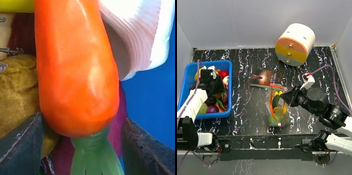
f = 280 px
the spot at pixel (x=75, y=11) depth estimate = 12.7 cm
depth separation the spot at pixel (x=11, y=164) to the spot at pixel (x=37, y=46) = 4.5 cm
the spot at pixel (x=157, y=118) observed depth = 15.4 cm
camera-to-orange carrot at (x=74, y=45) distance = 12.7 cm
